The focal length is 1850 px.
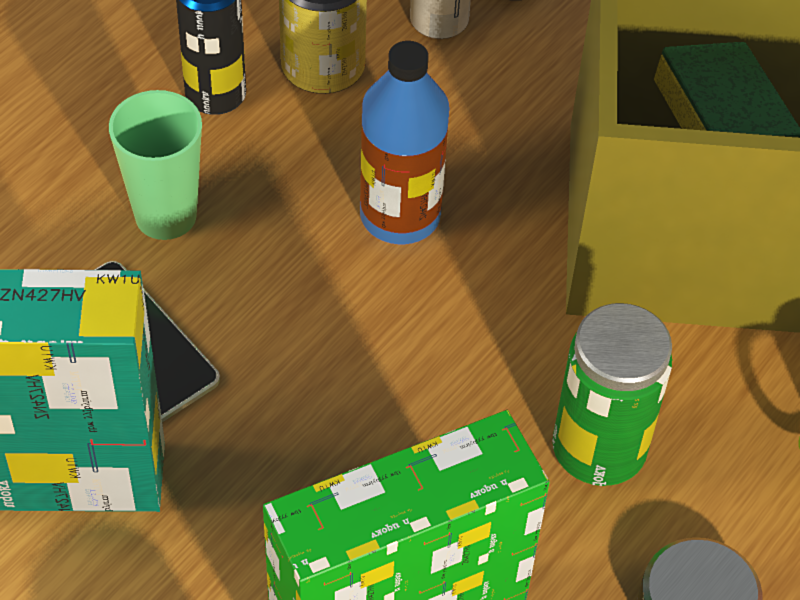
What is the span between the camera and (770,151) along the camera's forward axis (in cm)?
130.1

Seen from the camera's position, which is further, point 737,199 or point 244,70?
point 244,70

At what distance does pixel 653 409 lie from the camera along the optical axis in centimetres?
131.5

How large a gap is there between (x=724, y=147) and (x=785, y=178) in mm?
57

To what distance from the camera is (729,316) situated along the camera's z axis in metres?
1.467

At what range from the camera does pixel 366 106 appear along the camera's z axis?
4.656 ft

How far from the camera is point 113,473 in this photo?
1.319 m

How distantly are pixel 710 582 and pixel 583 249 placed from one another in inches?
10.67

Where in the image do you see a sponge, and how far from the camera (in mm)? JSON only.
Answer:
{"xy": [722, 91], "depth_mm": 1416}

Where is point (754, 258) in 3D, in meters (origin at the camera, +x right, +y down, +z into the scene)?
(0.269, -0.032, 1.403)

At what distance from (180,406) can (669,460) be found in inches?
14.76

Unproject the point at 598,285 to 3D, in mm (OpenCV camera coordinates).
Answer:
(155, -11, 1445)

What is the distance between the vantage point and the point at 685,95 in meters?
1.417

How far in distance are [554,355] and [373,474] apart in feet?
1.128

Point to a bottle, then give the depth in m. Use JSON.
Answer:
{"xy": [403, 149], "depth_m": 1.417}

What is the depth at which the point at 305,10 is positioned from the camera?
1522 mm

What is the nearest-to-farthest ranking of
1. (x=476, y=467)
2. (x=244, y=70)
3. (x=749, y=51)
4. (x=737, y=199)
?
1. (x=476, y=467)
2. (x=737, y=199)
3. (x=749, y=51)
4. (x=244, y=70)

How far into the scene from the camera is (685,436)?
141.8 cm

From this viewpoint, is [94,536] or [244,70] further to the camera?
[244,70]
